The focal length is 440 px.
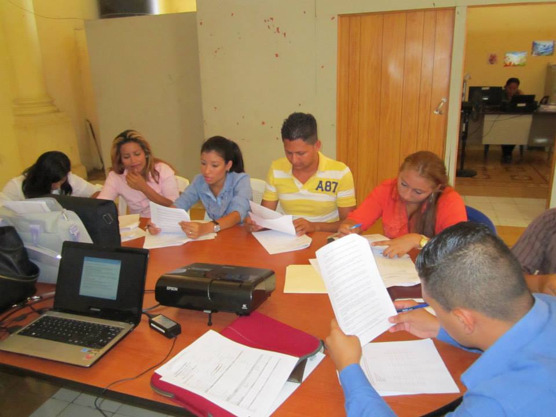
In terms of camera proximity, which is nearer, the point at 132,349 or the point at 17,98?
the point at 132,349

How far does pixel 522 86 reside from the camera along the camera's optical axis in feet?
25.7

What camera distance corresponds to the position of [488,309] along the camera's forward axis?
868 mm

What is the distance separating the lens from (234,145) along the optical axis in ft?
8.31

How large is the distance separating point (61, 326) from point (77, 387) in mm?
271

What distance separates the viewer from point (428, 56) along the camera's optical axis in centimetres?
385

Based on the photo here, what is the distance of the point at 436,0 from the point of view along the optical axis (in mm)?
3654

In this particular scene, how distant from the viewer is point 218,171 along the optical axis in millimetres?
2404

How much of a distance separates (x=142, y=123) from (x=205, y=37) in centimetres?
147

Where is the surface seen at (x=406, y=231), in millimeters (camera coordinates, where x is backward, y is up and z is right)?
(-2096, -109, 614)

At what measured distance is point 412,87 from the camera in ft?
13.0

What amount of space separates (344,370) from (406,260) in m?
0.83

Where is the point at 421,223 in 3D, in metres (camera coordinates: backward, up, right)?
(-2.01, -0.07, 0.66)

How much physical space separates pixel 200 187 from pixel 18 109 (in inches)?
162

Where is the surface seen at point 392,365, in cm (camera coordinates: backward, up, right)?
(-113, -40, 30)

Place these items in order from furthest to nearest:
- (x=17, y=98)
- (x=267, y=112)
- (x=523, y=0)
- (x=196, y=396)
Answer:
(x=17, y=98), (x=267, y=112), (x=523, y=0), (x=196, y=396)

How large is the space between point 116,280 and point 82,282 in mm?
133

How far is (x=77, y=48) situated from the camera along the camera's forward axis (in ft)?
21.5

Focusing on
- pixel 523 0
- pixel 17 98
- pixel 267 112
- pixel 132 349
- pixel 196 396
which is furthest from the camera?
pixel 17 98

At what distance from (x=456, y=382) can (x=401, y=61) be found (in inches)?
134

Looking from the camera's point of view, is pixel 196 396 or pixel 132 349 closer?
pixel 196 396

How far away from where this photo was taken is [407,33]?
12.6 feet

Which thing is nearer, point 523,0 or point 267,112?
point 523,0
